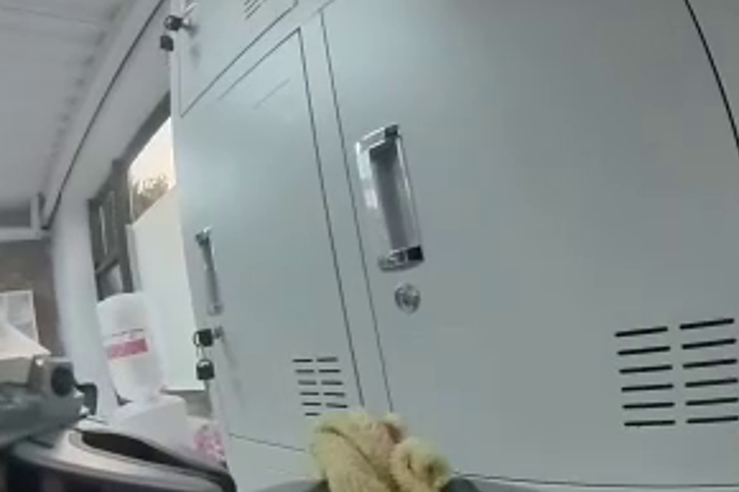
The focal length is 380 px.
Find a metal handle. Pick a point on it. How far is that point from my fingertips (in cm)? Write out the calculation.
Where the fingertips would meet: pixel (374, 481), depth ≈ 10.7 cm
Metal handle: pixel (383, 169), depth ≈ 28.9 cm
Ahead = object depth − fingertip depth = 28.9 − 10.7 = 18.2 cm
Right of the fingertips ≈ -0.4 cm
Down from the fingertips ≈ -15.5 cm
Distance = √(ahead² + right² + down²) = √(18.2² + (-0.4)² + (-15.5)²) = 23.9 cm
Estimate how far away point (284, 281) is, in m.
0.37
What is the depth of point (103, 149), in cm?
251.1
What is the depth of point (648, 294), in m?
0.20
